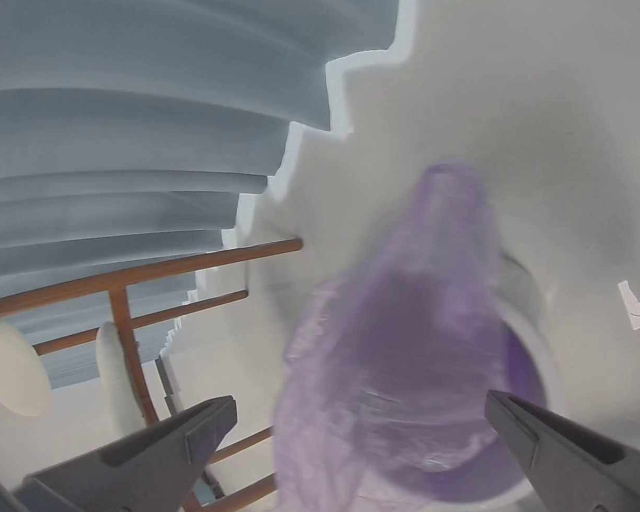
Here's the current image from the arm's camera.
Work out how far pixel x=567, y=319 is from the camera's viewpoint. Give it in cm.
That's 26 centimetres.

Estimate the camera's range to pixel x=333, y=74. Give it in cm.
It's about 49 centimetres away.

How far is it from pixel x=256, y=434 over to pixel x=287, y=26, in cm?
Approximately 95 centimetres.

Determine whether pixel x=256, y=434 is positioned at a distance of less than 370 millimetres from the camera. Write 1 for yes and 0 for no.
0

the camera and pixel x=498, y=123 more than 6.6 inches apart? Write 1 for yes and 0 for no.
1

